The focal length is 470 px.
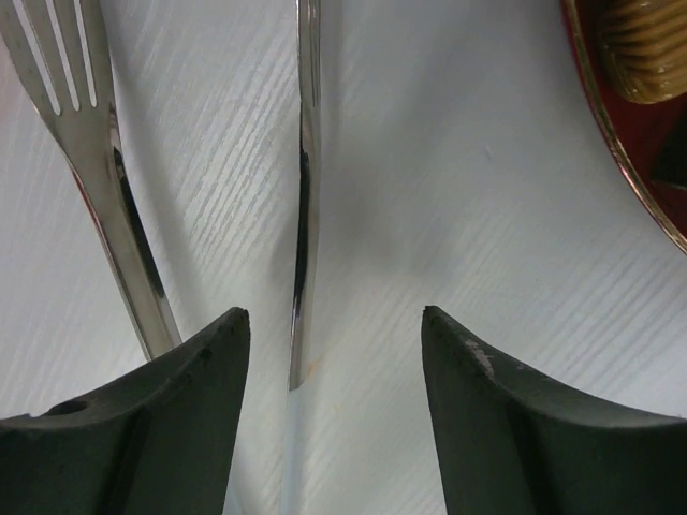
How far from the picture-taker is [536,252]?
160mm

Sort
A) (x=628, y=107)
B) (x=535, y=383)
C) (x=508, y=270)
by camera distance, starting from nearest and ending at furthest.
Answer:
1. (x=535, y=383)
2. (x=628, y=107)
3. (x=508, y=270)

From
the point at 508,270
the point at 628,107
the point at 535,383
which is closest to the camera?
the point at 535,383

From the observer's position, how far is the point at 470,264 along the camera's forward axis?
0.535ft

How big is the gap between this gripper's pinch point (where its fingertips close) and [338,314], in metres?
0.024

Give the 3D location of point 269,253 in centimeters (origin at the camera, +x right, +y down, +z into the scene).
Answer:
(-2.6, -0.1, 16.5)

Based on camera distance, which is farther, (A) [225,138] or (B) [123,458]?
(A) [225,138]

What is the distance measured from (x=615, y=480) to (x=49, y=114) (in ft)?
0.567

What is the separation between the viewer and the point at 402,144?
5.84 inches

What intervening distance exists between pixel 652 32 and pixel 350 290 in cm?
11.3

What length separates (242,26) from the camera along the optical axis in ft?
0.451

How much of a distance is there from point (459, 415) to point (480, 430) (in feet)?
0.044

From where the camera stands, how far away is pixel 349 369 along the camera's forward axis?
0.182m

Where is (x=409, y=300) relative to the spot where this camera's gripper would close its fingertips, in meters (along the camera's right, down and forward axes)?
(0.027, -0.003, 0.020)

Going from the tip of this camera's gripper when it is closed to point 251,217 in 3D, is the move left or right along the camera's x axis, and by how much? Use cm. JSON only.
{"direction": "left", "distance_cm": 2.9}

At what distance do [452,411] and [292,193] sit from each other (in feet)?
0.284

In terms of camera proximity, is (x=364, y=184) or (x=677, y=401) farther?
(x=677, y=401)

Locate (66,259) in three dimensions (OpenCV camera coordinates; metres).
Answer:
(-0.102, 0.001, 0.169)

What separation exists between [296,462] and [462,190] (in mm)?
136

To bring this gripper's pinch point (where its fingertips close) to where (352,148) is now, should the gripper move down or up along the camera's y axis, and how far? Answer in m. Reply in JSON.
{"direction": "up", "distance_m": 0.054}

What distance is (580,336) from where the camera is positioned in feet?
0.563

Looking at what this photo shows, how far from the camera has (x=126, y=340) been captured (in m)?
0.182

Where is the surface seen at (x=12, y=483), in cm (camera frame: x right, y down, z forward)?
(-3.3, 2.2, 4.5)

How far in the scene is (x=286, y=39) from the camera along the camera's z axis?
138 mm

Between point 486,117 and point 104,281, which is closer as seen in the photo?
point 486,117

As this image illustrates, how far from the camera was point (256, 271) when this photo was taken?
6.60 inches
